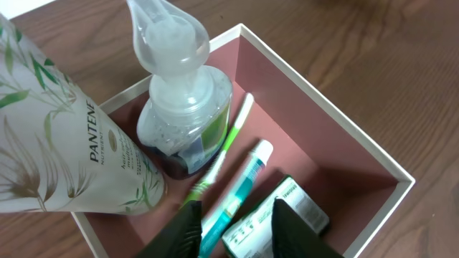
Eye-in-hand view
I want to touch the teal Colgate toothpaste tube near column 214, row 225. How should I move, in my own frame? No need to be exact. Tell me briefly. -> 14 millimeters to the left, 95 millimeters down and 77 millimeters forward.
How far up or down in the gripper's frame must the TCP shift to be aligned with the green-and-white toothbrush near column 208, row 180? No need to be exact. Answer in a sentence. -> Move 76 millimeters down.
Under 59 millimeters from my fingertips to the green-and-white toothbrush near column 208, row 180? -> No
